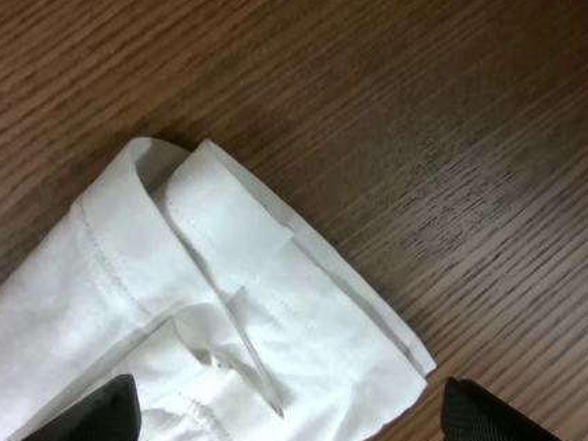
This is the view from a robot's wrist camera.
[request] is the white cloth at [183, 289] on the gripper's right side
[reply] Nope
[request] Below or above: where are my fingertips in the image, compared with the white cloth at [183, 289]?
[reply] Below
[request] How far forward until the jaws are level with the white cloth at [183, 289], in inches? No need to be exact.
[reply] 2in
